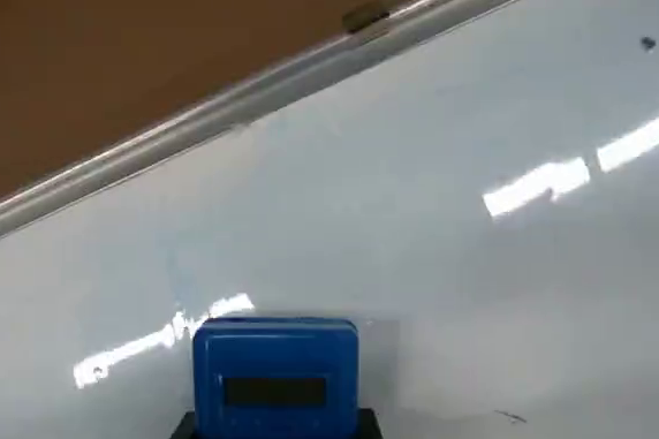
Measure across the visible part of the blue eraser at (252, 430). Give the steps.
Actual size ≈ 4.7 cm
Endpoints: (197, 430), (355, 430)
Size in the image = 355 − 197 = 158 px
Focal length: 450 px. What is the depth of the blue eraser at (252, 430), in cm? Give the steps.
Distance from the camera = focal length × actual size / size in the image = 450 × 4.7 / 158 = 13.4 cm
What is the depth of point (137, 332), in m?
0.187
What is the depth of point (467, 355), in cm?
15.5
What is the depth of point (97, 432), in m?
0.190
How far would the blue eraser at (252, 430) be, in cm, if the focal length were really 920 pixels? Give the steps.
Distance from the camera = focal length × actual size / size in the image = 920 × 4.7 / 158 = 27.4 cm
